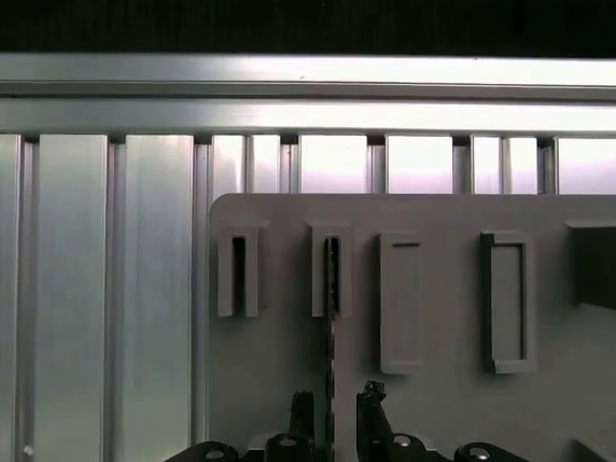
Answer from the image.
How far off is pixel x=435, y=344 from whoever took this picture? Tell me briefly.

The image puts pixel x=435, y=344 at a depth of 188 mm.

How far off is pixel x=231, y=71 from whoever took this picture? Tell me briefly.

The image puts pixel x=231, y=71 at a depth of 193 mm.

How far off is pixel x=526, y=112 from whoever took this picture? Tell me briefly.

The image puts pixel x=526, y=112 at a depth of 197 mm.

